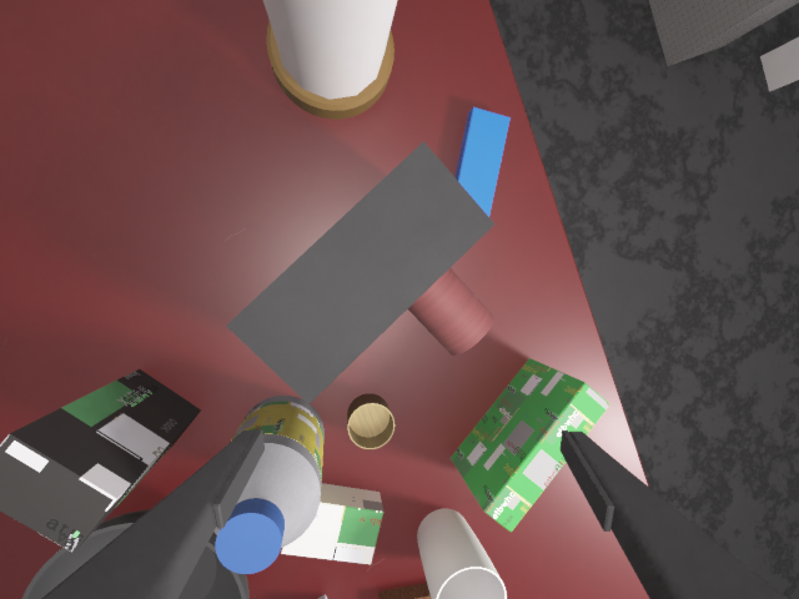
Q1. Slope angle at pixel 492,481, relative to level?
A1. Approx. 90°.

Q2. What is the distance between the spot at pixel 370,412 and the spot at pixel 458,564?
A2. Approx. 0.12 m.

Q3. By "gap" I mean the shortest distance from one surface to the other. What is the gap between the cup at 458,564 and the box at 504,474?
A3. Approx. 0.03 m.

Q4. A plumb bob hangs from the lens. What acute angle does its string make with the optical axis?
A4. Approx. 10°.

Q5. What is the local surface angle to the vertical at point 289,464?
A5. Approx. 36°.

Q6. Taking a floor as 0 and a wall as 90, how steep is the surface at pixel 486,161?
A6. Approx. 0°.

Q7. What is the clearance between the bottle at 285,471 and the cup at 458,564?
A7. Approx. 0.10 m.

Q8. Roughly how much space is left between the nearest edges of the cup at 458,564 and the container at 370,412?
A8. Approx. 0.08 m.

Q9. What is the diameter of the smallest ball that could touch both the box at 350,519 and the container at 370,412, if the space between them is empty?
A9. Approx. 0.04 m.

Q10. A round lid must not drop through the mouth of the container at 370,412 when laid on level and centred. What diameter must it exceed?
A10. Approx. 0.03 m.

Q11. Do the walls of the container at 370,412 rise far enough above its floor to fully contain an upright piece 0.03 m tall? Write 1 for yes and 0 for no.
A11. 0

